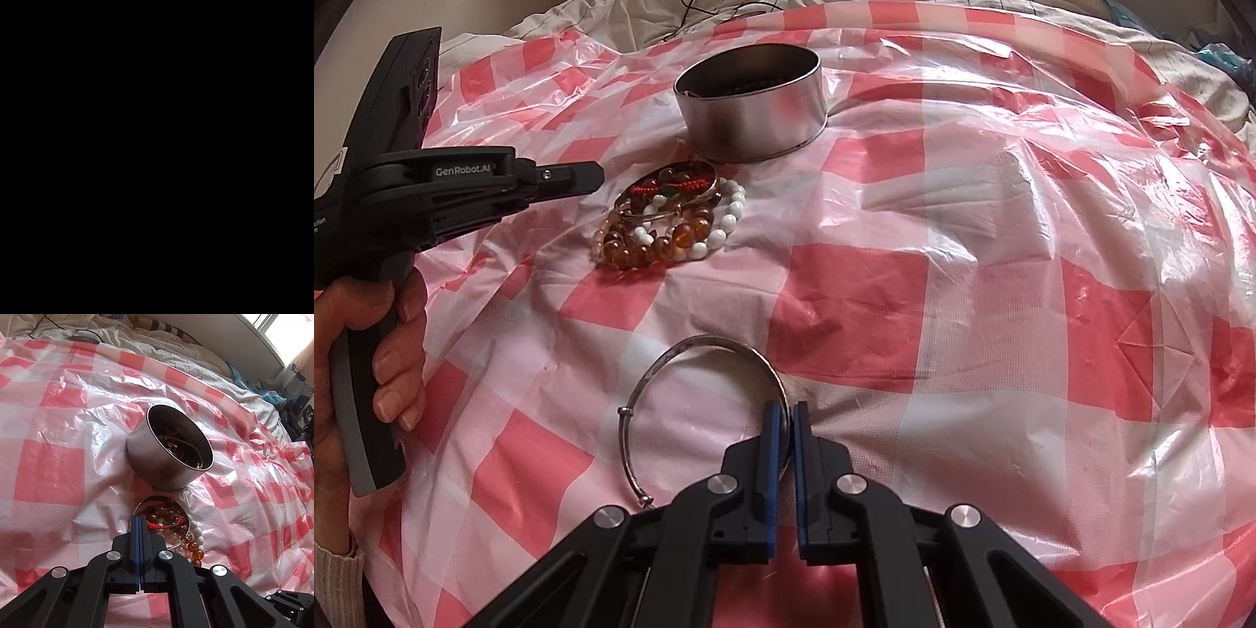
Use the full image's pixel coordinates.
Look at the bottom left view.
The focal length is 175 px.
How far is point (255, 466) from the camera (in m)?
0.34
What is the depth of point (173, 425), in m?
0.23
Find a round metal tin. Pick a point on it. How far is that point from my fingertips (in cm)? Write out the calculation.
Where the fingertips would meet: pixel (134, 522), depth ≈ 13.1 cm
Round metal tin: pixel (164, 450), depth ≈ 15.8 cm
Ahead = object depth - fingertip depth = 15.8 - 13.1 = 2.7 cm
Right of the fingertips ≈ 2.8 cm
Down from the fingertips ≈ -5.8 cm
Total distance = √(ahead² + right² + down²) = √(2.7² + 2.8² + (-5.8)²) = 7.0 cm
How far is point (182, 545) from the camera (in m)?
0.16
